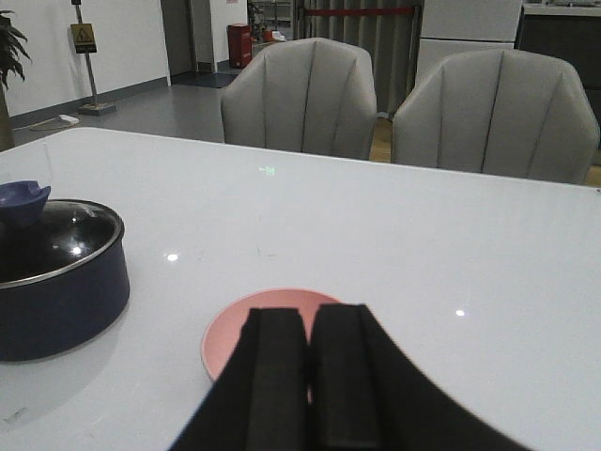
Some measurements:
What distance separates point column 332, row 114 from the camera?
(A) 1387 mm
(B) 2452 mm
(A) 1387 mm
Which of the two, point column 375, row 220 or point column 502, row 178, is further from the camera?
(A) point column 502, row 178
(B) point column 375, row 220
(A) point column 502, row 178
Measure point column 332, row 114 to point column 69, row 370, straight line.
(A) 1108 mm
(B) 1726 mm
(A) 1108 mm
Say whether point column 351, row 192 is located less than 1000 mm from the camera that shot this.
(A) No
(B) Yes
(B) Yes
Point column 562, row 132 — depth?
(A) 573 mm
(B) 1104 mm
(B) 1104 mm
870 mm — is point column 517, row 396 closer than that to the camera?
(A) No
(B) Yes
(B) Yes
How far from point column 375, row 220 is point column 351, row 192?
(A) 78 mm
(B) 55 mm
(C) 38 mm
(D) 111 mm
(D) 111 mm
